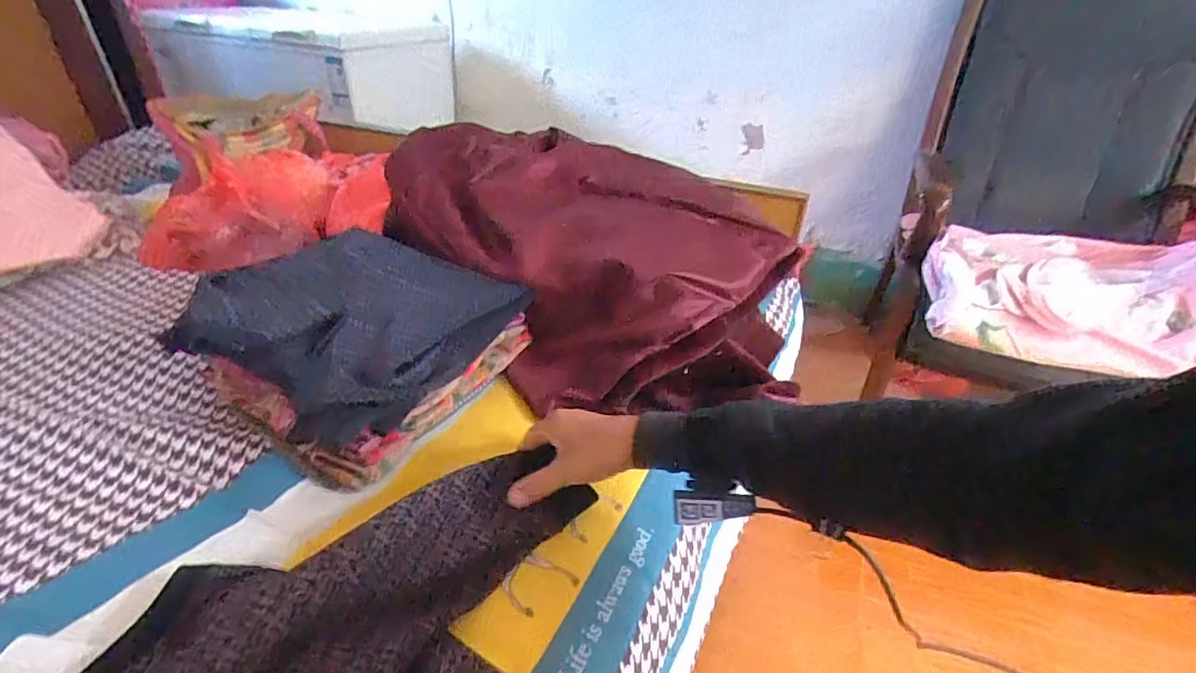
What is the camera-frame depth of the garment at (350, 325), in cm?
69.4
